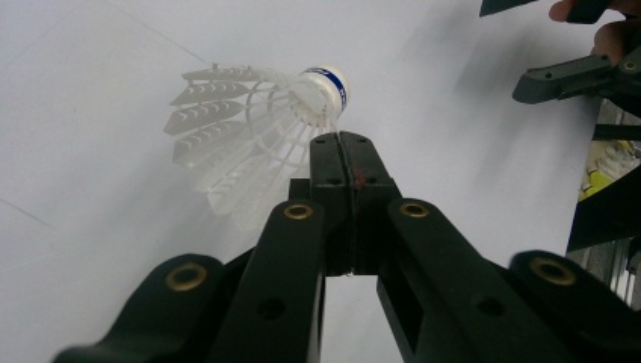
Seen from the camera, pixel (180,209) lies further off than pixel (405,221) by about 10 centimetres.
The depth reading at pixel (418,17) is 25 centimetres.
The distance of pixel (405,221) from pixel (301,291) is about 3 centimetres.
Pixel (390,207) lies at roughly 8 centimetres from the camera.
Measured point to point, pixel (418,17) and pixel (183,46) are 17 centimetres apart.
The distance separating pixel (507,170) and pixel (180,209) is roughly 22 centimetres.
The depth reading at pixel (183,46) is 20 centimetres.
